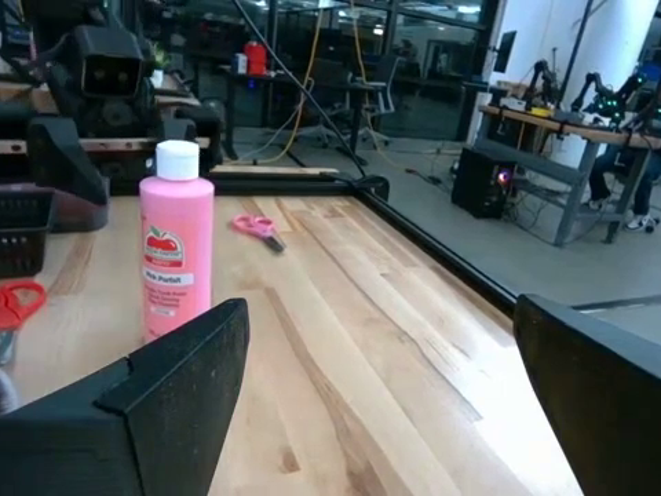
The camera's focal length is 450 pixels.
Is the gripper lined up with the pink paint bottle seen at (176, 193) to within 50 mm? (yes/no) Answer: no
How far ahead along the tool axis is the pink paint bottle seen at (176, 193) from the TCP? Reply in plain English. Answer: Only counting the approach direction, the pink paint bottle seen at (176, 193) is forward of the fingertip plane by 191 mm.
